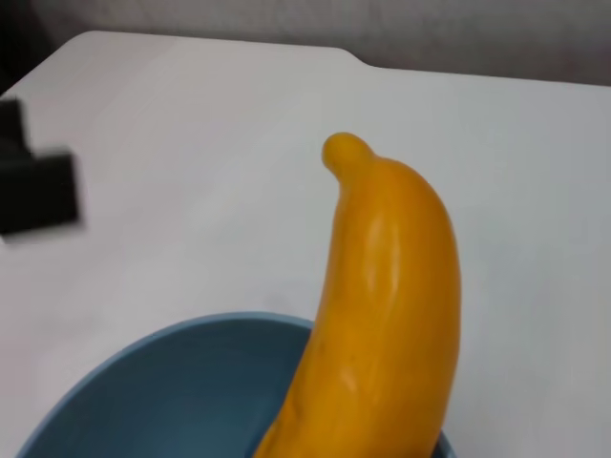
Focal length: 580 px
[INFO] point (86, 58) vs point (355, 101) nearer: Point (355, 101).
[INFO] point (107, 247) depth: 441mm.
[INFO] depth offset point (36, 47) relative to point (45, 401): 455mm.
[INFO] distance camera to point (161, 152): 514mm.
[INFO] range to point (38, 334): 395mm.
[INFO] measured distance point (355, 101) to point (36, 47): 545mm.
